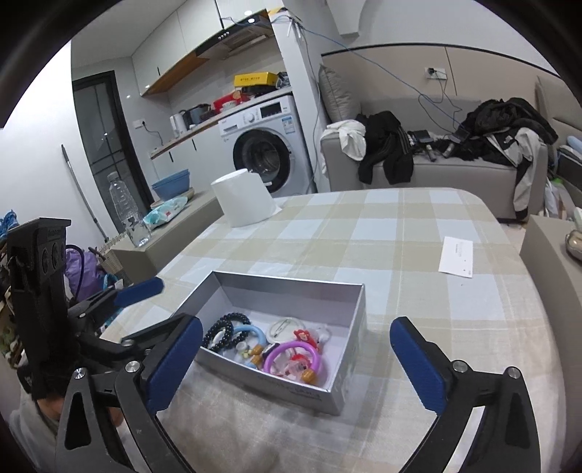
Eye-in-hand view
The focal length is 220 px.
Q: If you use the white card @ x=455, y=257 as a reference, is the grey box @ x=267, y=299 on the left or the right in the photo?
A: left
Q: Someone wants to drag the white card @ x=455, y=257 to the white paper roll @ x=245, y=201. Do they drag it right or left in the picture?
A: left
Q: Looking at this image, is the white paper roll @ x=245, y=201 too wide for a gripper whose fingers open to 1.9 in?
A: yes
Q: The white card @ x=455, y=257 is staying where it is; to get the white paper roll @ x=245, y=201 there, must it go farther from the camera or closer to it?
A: closer
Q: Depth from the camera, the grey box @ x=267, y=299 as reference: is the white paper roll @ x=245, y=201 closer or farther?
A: farther
